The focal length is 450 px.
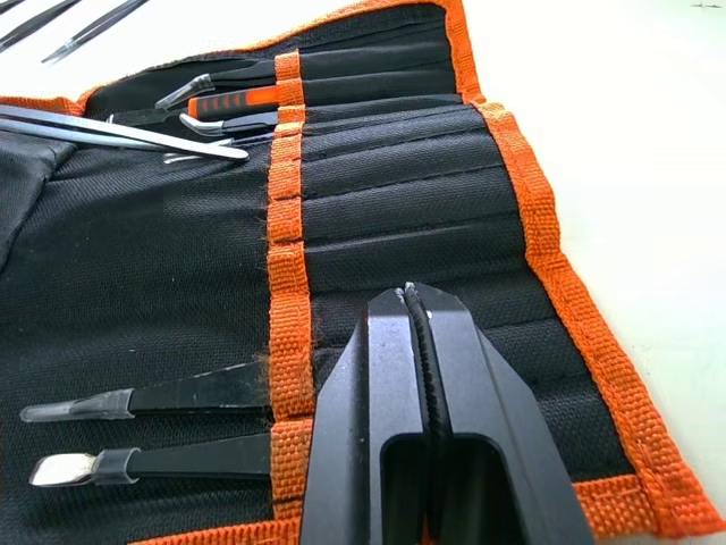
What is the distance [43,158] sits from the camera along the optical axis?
14.9 cm

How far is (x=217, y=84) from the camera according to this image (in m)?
0.182

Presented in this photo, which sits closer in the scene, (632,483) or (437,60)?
(632,483)

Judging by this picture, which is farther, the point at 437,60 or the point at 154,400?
the point at 437,60

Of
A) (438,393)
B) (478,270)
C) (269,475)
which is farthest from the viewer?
(478,270)

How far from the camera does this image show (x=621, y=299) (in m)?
0.107

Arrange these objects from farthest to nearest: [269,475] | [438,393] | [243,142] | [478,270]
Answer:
[243,142] > [478,270] > [269,475] > [438,393]

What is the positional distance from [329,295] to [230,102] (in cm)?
10.2

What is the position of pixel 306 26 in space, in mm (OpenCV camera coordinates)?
(-24, -106, 191)

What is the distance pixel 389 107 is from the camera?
0.163 metres

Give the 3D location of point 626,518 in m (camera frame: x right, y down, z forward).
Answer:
(0.047, 0.044, 0.076)

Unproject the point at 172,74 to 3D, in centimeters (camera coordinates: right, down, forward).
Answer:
(-8.1, -8.3, 18.7)

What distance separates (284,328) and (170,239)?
1.85 inches

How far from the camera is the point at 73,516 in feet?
0.287

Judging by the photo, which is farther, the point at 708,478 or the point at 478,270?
the point at 478,270

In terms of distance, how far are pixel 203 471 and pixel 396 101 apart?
134mm

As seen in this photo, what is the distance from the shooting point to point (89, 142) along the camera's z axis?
0.507 feet

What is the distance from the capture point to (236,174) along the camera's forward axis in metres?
0.139

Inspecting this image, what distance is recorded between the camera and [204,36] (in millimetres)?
235

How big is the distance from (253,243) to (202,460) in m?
0.056

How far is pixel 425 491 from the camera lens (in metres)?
0.061

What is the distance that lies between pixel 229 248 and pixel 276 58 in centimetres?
10.1

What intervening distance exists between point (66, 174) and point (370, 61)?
12.1 centimetres
